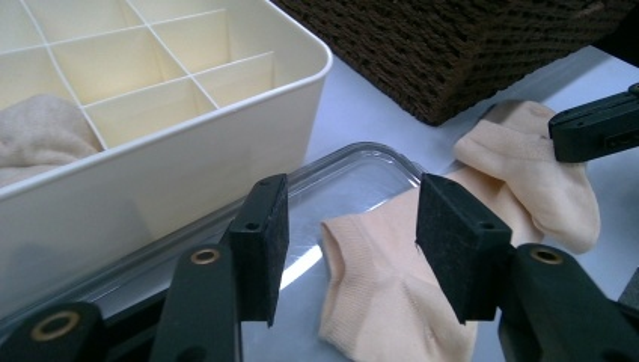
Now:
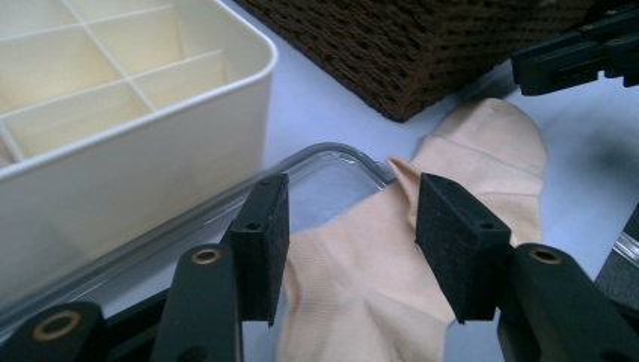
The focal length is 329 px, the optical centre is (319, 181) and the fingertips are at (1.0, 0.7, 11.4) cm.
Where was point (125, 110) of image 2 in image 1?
[190, 104]
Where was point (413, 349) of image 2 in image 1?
[448, 327]
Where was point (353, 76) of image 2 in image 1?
[389, 80]
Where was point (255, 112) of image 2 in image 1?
[306, 112]
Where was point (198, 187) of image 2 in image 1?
[252, 177]
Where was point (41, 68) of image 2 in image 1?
[111, 64]
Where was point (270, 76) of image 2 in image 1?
[324, 78]
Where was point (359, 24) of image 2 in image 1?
[399, 31]
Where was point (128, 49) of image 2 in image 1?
[184, 48]
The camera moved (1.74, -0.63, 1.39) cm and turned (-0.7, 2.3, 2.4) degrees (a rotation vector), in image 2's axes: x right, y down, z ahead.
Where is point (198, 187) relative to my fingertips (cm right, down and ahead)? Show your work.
In image 1: (252, 177)
Lens distortion: small
Without the rotation = (252, 177) rotated by (0.7, -2.3, -2.4) degrees = (238, 176)
Parallax in x = 238 - 198 = 40 px
Pixels from centre = 238 - 319 = -81 px
Depth = (focal length * move right - pixels from centre * move ahead) / parallax = (329 * 1.74 - (-81) * 1.39) / 40 = (572.46 - (-112.59)) / 40 = 685.05 / 40 = 17.1 cm
Right of the camera = (x - centre x) * depth / focal length = (198 - 319) * 17.1 / 329 = -6.3 cm
Down from the camera = (y - centre y) * depth / focal length = (187 - 181) * 17.1 / 329 = 0.3 cm
From the fingertips = (right, down, depth) - fingertips = (-6.3, 0.3, 17.1) - (1.0, 0.7, 11.4) = (-7.3, -0.4, 5.7) cm
Between the fingers? no
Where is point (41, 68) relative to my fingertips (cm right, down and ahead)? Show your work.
In image 1: (111, 64)
Lens distortion: small
Without the rotation = (111, 64) rotated by (0.7, -2.3, -2.4) degrees = (86, 66)
Parallax in x = 86 - 41 = 45 px
Pixels from centre = 86 - 319 = -233 px
Depth = (focal length * move right - pixels from centre * move ahead) / parallax = (329 * 1.74 - (-233) * 1.39) / 45 = (572.46 - (-323.87)) / 45 = 896.33 / 45 = 19.9 cm
Right of the camera ~ -17.1 cm
Down from the camera ~ -6.9 cm
From the fingertips = (right, down, depth) - fingertips = (-17.1, -6.9, 19.9) - (1.0, 0.7, 11.4) = (-18.1, -7.6, 8.5) cm
Between the fingers? no
